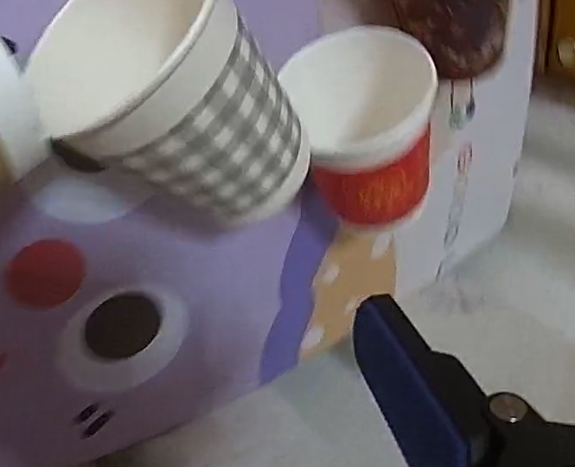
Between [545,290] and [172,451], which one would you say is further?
[545,290]

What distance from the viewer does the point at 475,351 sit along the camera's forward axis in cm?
39.3

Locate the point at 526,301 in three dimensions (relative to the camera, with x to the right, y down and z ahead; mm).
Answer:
(223, 69, 454)

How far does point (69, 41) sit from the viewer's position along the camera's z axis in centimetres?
16.5

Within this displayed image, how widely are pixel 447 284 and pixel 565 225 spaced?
14.3 cm

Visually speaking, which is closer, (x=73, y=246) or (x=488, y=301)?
(x=73, y=246)

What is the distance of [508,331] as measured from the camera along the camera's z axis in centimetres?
41.8

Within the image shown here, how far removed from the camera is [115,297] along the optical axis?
0.247 metres

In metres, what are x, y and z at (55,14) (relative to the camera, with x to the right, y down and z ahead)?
(-0.083, -0.080, 0.168)

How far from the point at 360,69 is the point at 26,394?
232mm

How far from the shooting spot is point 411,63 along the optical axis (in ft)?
0.769

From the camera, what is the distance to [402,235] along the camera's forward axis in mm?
400

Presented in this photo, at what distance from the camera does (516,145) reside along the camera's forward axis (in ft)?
1.614

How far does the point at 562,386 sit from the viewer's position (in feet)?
1.179

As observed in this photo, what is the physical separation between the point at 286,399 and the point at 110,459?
129mm

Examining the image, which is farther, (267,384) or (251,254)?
(267,384)

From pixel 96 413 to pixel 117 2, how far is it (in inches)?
8.68

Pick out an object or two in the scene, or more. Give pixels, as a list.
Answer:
- small red cup [375, 133]
- grey checked cup [176, 107]
